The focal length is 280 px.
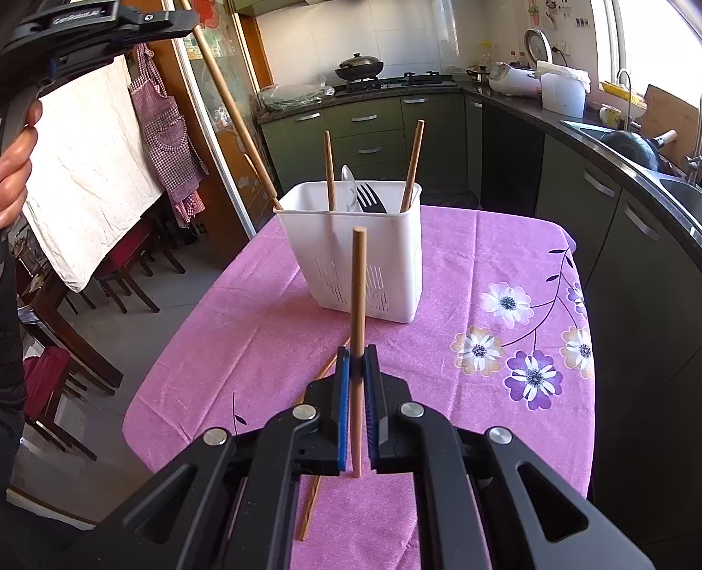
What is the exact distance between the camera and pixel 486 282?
35.7cm

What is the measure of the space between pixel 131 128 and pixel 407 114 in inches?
58.99

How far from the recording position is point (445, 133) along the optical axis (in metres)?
1.525

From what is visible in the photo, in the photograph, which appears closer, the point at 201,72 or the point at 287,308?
the point at 287,308

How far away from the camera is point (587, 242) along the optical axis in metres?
0.609

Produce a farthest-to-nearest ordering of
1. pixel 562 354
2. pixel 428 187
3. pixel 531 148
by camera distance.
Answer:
1. pixel 428 187
2. pixel 531 148
3. pixel 562 354

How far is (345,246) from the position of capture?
10.83 inches

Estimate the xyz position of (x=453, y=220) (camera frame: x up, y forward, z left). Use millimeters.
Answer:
(115, 471, -181)

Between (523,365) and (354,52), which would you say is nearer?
(523,365)

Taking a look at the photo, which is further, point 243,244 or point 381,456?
point 243,244

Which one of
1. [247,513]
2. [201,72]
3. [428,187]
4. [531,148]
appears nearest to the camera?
[247,513]

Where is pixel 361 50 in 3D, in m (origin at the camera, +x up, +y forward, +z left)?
(1.723, 1.554, -0.073)

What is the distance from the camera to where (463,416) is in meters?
0.244

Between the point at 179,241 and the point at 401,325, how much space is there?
245.2 centimetres

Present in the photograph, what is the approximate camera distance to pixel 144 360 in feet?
4.347

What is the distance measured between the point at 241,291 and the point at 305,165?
5.003 feet

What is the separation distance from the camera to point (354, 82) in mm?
1550

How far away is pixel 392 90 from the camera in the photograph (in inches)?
53.53

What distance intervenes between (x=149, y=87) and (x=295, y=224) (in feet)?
4.313

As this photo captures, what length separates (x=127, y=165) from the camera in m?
0.871

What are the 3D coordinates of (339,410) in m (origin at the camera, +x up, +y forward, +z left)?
(-0.038, 0.080, 0.003)

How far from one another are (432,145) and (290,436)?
6.130ft

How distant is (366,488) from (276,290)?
0.309 metres
